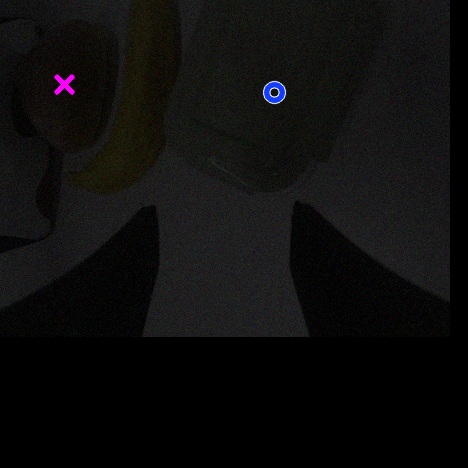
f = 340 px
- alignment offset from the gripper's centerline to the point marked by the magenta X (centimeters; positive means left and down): (12, -1)
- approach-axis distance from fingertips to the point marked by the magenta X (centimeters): 17
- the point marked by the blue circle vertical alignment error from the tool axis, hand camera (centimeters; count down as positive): -3
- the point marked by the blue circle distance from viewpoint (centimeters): 19
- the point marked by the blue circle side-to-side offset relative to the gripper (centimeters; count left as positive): -3
